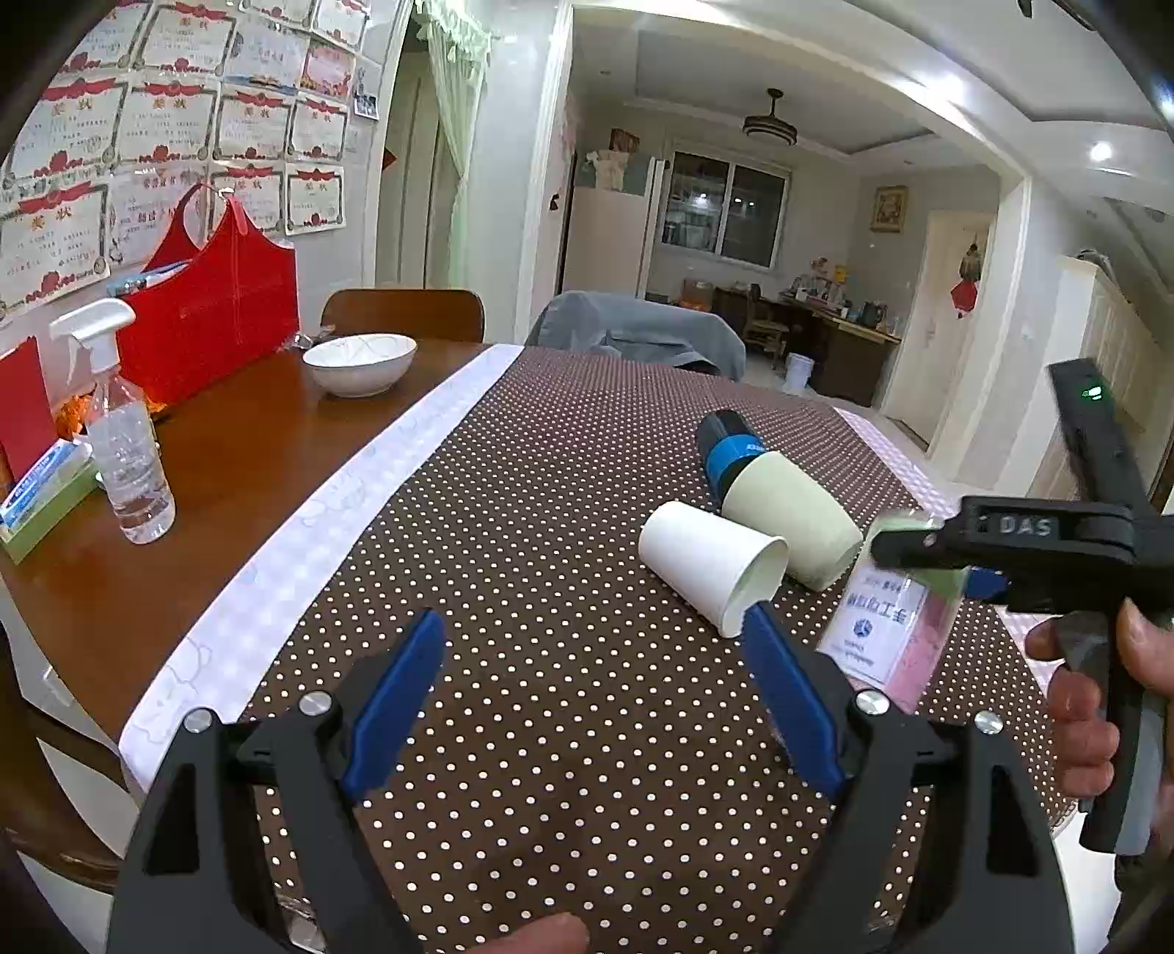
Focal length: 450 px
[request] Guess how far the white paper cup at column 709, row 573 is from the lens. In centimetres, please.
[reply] 26.6 cm
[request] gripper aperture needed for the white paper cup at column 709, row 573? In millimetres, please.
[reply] 60 mm
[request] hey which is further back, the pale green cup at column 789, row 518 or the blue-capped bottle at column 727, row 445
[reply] The blue-capped bottle
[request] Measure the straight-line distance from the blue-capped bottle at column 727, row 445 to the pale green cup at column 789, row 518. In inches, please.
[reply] 4.6 in
